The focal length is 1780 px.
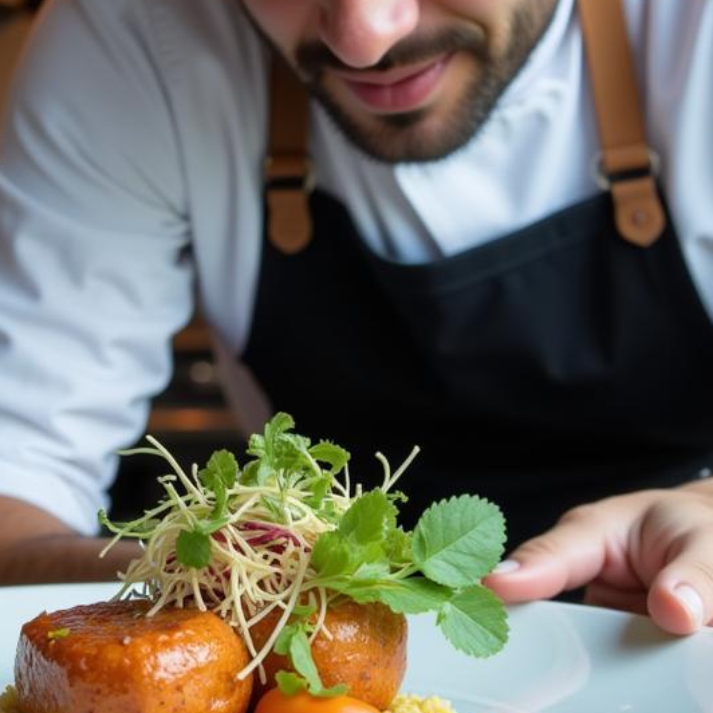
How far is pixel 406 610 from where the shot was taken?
78cm

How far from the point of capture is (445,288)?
156 cm

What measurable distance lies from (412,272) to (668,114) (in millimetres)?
257

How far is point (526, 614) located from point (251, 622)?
20 centimetres

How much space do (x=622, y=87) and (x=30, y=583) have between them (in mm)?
693

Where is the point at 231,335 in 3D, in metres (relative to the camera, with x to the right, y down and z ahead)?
(-0.12, -0.02, 1.69)

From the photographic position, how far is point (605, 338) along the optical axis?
158 cm

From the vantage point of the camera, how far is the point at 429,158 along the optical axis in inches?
56.3

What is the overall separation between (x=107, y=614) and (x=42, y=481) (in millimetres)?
703

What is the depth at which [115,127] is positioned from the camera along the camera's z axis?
1.57 metres

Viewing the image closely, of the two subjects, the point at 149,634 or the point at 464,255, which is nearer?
the point at 149,634

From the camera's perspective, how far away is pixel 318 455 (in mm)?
897

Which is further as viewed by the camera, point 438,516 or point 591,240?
point 591,240

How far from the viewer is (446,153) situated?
4.72 ft

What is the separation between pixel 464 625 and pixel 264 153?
87 centimetres

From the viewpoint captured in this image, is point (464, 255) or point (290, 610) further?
point (464, 255)

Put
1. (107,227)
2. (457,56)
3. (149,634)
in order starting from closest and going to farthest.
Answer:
(149,634) → (457,56) → (107,227)

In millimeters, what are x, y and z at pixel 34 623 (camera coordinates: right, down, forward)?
(-140, 116, 773)

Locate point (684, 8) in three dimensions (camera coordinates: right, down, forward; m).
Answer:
(0.28, -0.30, 1.55)

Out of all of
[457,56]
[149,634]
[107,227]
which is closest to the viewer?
[149,634]

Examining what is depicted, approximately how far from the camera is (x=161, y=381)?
1666mm

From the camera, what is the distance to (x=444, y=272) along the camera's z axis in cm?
156

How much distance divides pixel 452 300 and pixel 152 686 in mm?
878
